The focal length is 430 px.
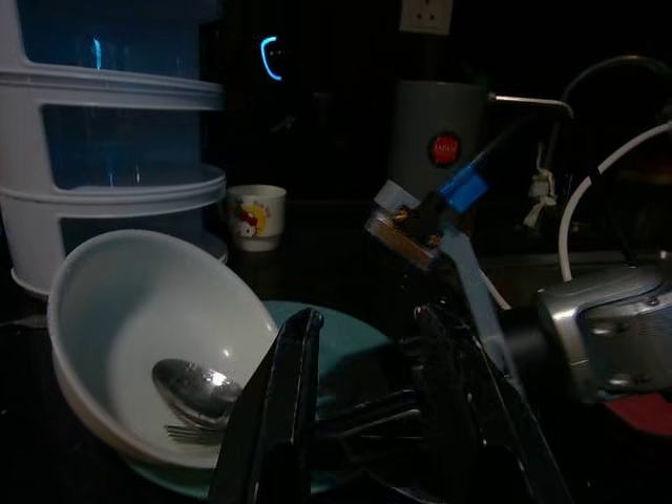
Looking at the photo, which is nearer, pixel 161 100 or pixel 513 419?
pixel 513 419

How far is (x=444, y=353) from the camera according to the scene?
0.09 metres

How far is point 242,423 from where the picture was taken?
0.241ft

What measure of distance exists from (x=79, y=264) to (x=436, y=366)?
0.733ft

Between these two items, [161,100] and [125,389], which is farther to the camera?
[161,100]

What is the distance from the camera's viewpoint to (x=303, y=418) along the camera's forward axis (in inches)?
2.89

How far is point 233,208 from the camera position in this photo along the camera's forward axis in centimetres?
58.5

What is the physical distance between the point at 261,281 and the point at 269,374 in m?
0.44

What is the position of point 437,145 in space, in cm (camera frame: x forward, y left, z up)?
(57.5, -13.3, 13.8)

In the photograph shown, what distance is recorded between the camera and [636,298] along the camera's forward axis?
19.4cm

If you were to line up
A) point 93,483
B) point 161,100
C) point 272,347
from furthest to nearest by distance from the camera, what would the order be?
point 161,100 → point 93,483 → point 272,347

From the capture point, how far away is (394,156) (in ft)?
2.01

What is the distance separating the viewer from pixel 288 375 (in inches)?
3.19

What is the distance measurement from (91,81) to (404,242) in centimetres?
32.7

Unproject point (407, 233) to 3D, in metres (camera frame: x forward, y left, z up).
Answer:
(0.193, -0.031, 0.007)

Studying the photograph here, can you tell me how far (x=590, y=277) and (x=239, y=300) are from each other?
0.23 metres

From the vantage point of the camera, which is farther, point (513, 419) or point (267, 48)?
point (267, 48)

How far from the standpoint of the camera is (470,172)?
19.1 cm

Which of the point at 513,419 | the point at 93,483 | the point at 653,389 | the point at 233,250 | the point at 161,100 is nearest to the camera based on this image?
the point at 513,419

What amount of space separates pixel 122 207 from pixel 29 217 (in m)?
0.08

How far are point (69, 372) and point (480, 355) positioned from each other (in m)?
0.19

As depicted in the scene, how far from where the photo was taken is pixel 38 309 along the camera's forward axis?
16.64 inches

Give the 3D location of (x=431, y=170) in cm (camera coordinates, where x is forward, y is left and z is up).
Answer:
(58.7, -12.8, 10.7)
